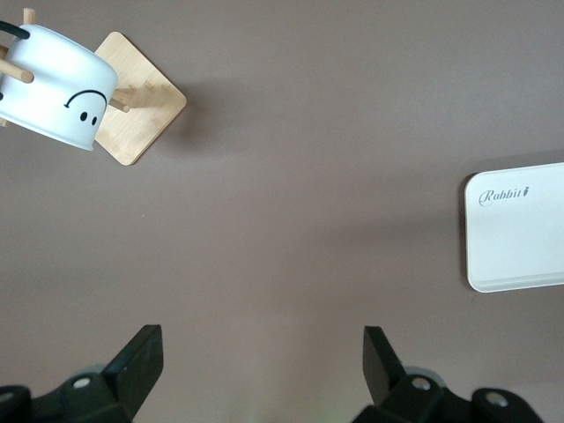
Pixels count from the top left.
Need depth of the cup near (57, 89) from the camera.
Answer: Estimated at 301 millimeters.
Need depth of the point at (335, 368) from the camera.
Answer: Estimated at 657 millimeters.
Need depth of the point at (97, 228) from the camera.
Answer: Estimated at 618 millimeters.
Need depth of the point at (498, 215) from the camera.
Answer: Estimated at 601 millimeters.
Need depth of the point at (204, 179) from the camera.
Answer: Estimated at 600 millimeters.
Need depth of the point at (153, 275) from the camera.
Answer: Estimated at 631 millimeters.
